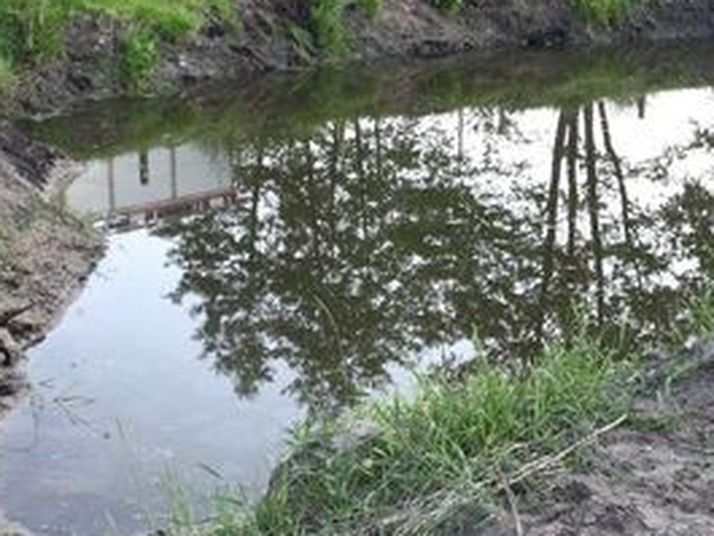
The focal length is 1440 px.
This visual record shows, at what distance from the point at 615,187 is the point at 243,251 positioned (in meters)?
4.32

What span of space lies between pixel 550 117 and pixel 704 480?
12.3 meters

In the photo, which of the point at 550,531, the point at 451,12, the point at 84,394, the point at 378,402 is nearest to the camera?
the point at 550,531

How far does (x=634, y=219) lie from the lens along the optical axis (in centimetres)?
1323

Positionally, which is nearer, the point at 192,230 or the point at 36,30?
the point at 192,230

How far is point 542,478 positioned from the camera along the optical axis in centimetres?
596

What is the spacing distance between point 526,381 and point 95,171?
28.0ft

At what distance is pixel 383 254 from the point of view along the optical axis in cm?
1201

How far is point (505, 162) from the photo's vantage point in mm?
15419

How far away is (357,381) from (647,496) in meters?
3.75

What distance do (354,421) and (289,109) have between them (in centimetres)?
1095

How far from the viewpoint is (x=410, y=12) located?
21.3m

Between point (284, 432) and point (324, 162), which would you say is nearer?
point (284, 432)

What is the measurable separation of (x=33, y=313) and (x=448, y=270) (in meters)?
3.17

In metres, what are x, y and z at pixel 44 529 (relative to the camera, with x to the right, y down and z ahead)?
(-1.54, 1.30, 7.56)

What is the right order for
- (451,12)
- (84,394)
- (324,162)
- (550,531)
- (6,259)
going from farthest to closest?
(451,12) → (324,162) → (6,259) → (84,394) → (550,531)

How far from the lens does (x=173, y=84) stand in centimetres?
1803

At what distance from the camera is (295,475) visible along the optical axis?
646 cm

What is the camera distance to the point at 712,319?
25.6 ft

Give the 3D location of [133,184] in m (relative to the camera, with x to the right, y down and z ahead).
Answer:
(-2.12, -0.81, 14.23)

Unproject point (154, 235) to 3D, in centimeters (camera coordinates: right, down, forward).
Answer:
(-170, -28, 1261)

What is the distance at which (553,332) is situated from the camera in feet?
33.3

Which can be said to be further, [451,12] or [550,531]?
[451,12]
